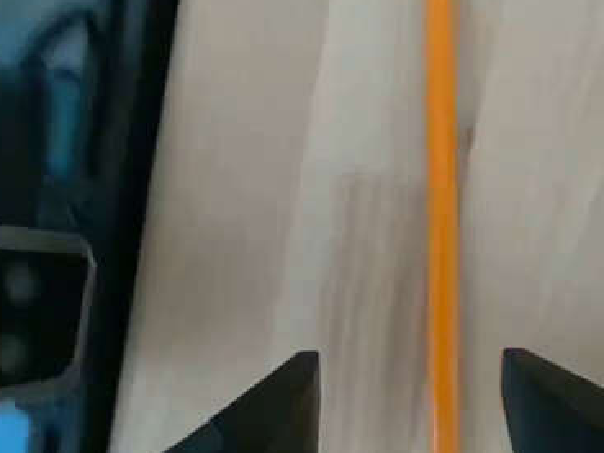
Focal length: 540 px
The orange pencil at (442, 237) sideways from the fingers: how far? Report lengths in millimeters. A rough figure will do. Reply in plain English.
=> 10 mm right to line up with the orange pencil at (442, 237).
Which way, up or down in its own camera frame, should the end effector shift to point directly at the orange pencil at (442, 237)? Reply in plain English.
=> Head up to aim at the orange pencil at (442, 237).
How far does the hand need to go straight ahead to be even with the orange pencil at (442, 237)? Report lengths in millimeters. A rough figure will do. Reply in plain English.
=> 43 mm along the approach axis.
